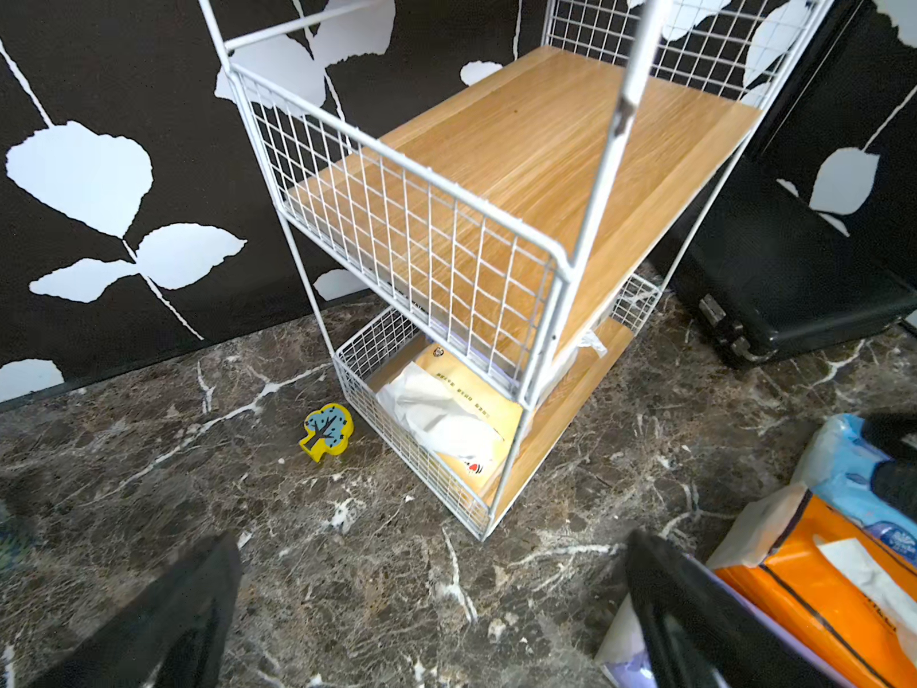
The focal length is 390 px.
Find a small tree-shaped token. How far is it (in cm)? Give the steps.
Position in the image: (326, 432)
Edges: (301, 446), (352, 419)
Apparent size = √((352 − 301)² + (446 − 419)²) = 58 px
Real size ≈ 5.6 cm
Depth = focal length × real size / apparent size = 390 × 5.6 / 58 = 37.7 cm
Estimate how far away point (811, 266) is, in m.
0.460
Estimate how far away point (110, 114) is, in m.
0.312
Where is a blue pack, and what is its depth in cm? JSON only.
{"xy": [852, 459], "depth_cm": 34.5}
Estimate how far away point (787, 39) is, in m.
0.543
